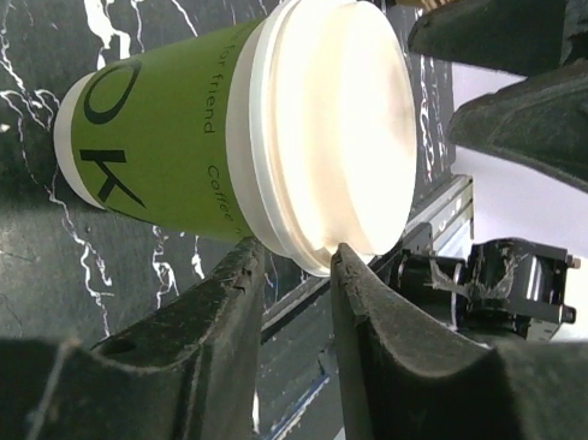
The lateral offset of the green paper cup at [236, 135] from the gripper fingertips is 1.4 cm left.
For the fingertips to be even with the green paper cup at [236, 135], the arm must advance 0.9 cm.
